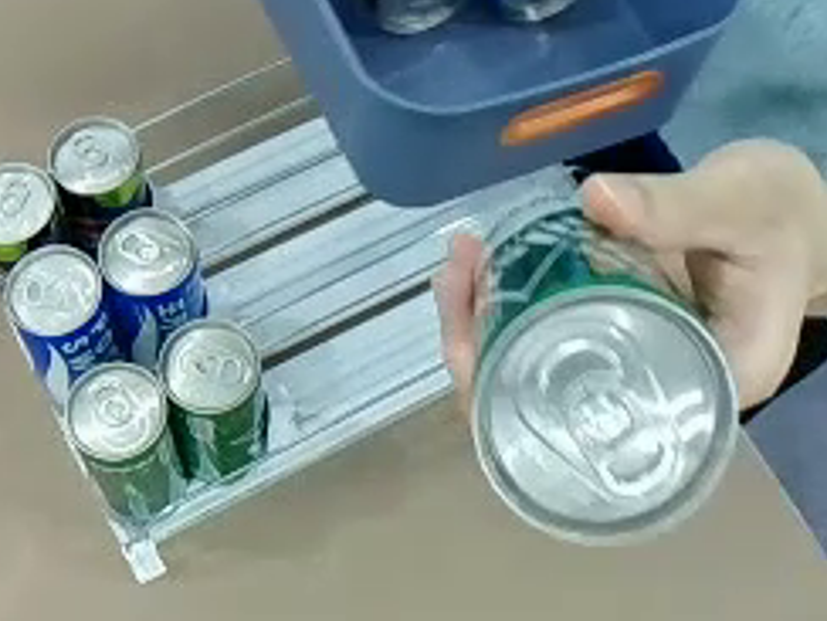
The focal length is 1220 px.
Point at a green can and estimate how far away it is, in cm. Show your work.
Location: (208, 368)
Edge pixels: (172, 410), (261, 389)
Apparent size = sqrt((261 - 172)^2 + (410 - 389)^2) = 91 px
Physical size ≈ 4.6 cm
Distance = focal length * physical size / apparent size = 1220 * 4.6 / 91 = 61.7 cm
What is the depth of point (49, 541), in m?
0.711
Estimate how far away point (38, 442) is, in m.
0.733
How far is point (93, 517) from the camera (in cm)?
71.8
